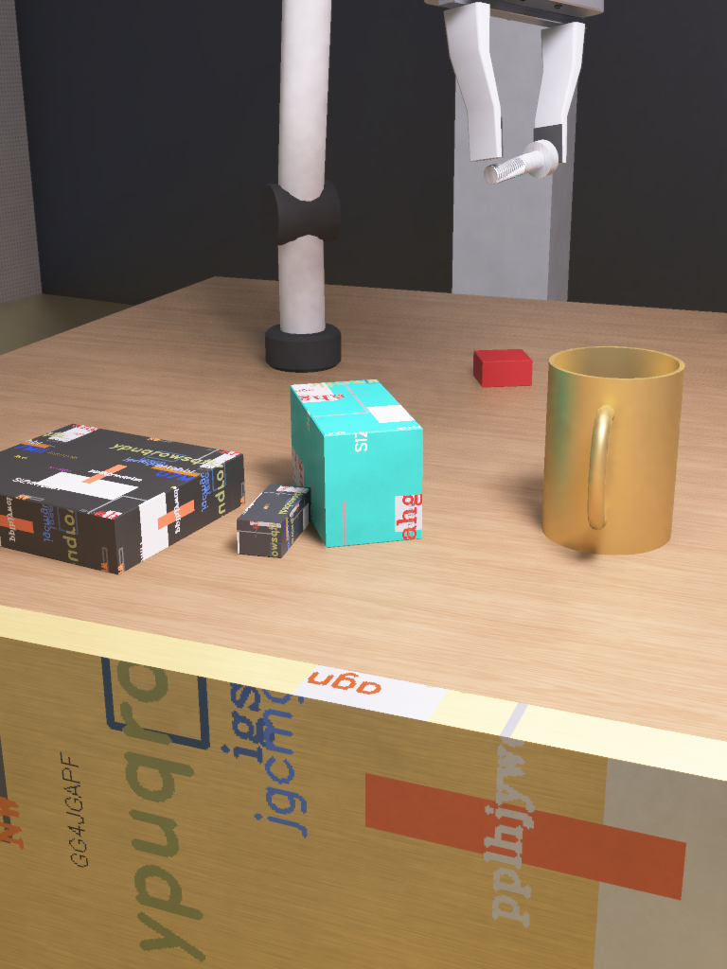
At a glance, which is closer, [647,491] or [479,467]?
[647,491]

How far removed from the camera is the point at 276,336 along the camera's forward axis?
120.4 centimetres

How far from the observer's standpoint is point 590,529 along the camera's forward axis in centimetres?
78.6

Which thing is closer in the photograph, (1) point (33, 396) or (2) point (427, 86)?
(1) point (33, 396)

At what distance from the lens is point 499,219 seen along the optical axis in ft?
7.18

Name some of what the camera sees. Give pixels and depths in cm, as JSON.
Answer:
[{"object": "box", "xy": [274, 520], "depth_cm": 78.0}, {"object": "block", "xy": [503, 368], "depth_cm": 114.9}]

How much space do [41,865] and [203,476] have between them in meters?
0.40

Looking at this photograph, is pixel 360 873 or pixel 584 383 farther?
pixel 584 383

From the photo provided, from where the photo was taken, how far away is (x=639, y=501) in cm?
77.8

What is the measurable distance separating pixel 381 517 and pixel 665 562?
17.8 cm

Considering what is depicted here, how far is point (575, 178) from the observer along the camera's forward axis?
3583mm

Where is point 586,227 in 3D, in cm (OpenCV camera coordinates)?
(63.4, -73.1, 360.9)

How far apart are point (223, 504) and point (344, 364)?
0.41m

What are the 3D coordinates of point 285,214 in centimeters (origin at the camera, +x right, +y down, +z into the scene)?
(-7.1, -24.6, 115.6)

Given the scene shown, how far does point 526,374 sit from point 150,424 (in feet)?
1.13

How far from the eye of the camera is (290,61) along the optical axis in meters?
1.11

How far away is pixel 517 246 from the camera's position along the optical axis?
2192 millimetres

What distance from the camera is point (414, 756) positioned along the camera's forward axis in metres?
0.37
